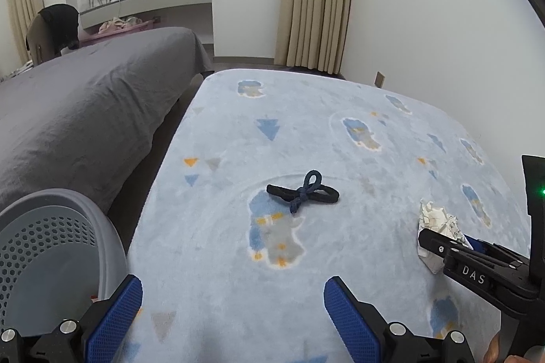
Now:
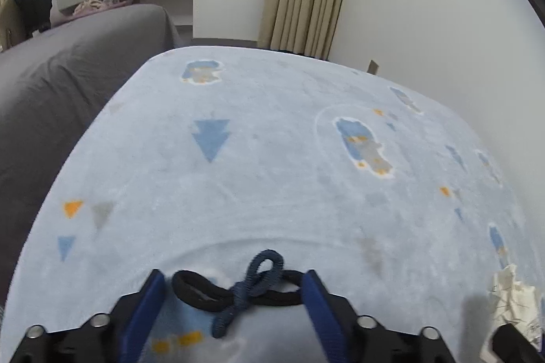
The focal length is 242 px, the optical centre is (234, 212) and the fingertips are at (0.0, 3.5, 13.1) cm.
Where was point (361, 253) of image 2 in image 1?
[361, 185]
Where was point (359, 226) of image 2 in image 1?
[359, 172]
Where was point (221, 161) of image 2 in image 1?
[278, 140]
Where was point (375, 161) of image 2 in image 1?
[368, 142]
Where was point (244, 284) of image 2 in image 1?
[303, 187]
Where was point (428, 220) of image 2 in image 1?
[406, 174]
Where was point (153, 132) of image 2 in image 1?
[232, 125]
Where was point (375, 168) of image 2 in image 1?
[369, 146]
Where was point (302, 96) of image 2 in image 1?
[320, 105]
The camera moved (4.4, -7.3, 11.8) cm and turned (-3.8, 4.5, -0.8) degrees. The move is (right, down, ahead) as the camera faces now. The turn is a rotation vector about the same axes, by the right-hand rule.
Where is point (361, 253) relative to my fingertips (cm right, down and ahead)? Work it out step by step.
In image 1: (361, 185)
Lens distortion: too large to triangulate
Estimated depth ~ 13.9 cm
Right of the camera ~ 8.2 cm
Down from the camera ~ 2.7 cm
Offset = (right, down, depth) - fingertips = (8.2, 2.7, 13.9) - (0.0, 3.5, 13.1) = (8.2, -0.8, 0.8) cm
Between the fingers? no
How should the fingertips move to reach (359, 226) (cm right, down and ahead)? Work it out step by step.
In image 1: (359, 172)
Lens distortion: too large to triangulate
Estimated depth ~ 15.1 cm
Right of the camera ~ 8.7 cm
Down from the camera ~ 1.0 cm
Offset = (right, down, depth) - fingertips = (8.7, 1.0, 15.1) - (0.0, 3.5, 13.1) = (8.7, -2.5, 2.0) cm
Between the fingers? no
